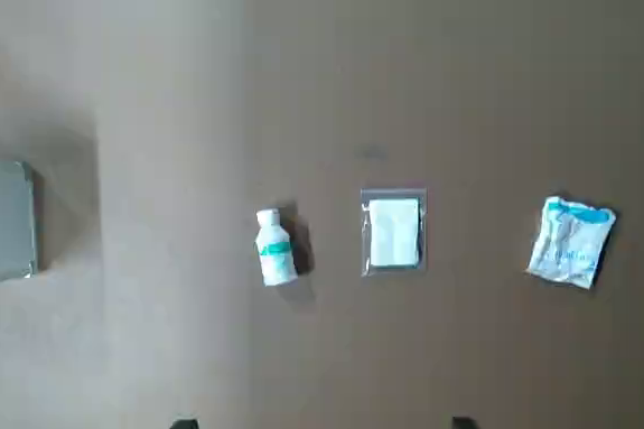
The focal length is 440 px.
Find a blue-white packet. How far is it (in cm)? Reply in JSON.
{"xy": [574, 232], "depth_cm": 58.6}
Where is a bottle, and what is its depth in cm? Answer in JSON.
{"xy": [273, 240], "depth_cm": 56.8}
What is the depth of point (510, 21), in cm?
55.8
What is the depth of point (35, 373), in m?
0.654
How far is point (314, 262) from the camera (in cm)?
61.4
